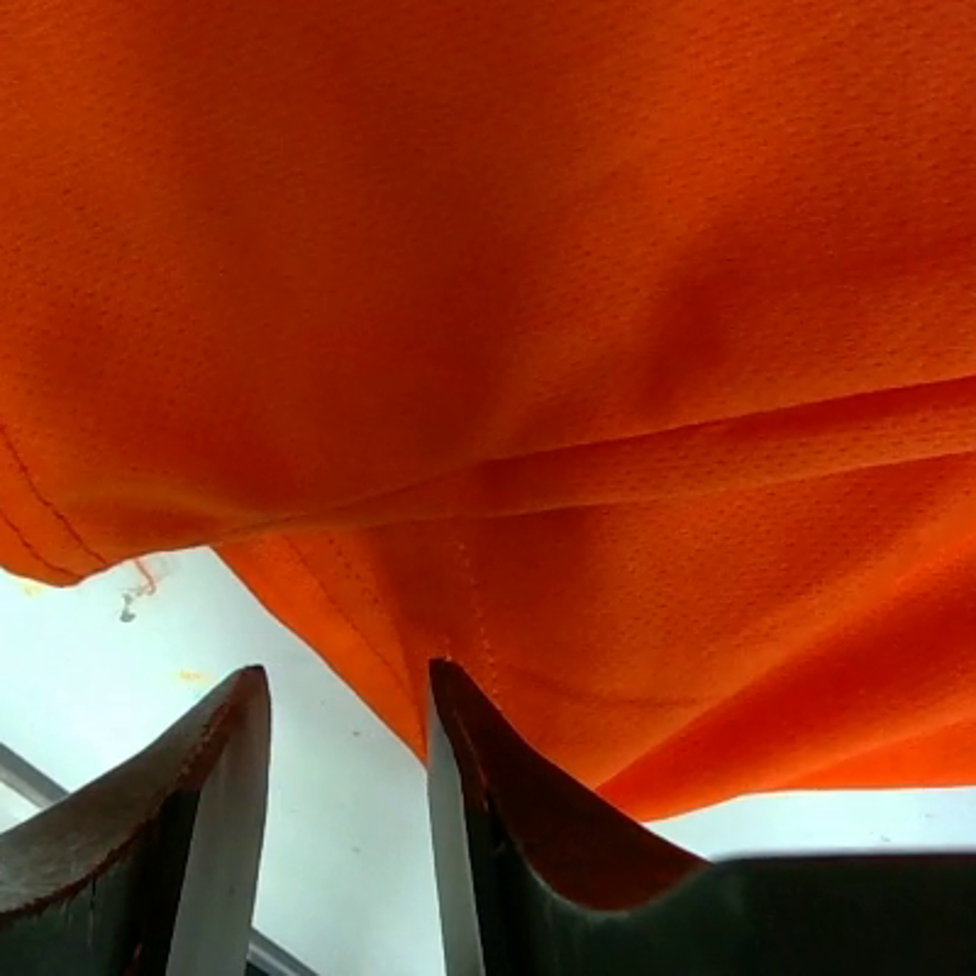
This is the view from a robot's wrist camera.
Q1. What's the lateral misalignment of the orange cloth at (x=650, y=342) relative to the jaws (meters)? Tell me briefly.
A1. Something like 0.036 m to the right.

Q2. Report the distance the orange cloth at (x=650, y=342) lies ahead of the fingertips along the gripper's heading. Report lengths in meters. Tell me briefly.
A2. 0.009 m forward.

